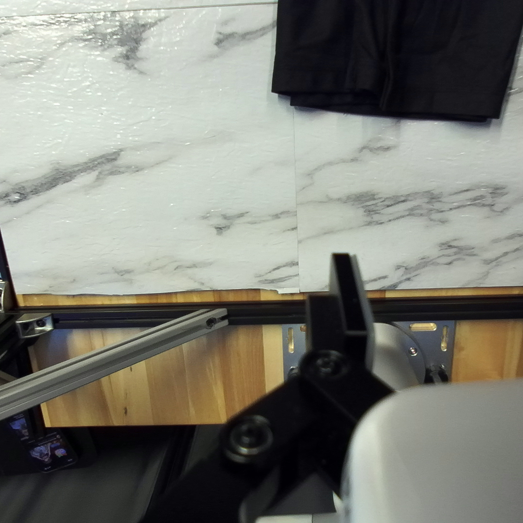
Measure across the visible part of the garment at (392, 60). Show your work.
True size: about 20.8 cm
Edge pixels: (274, 60), (514, 60)
Size in pixels = 514 - 274 = 240 px
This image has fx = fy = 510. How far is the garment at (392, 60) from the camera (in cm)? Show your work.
Depth = focal length * true size / size in pixels = 510 * 20.8 / 240 = 44.2 cm
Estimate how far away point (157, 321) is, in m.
0.547
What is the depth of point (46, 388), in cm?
43.2
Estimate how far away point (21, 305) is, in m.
0.557
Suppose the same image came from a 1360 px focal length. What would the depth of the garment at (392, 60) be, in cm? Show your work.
Depth = focal length * true size / size in pixels = 1360 * 20.8 / 240 = 117.9 cm
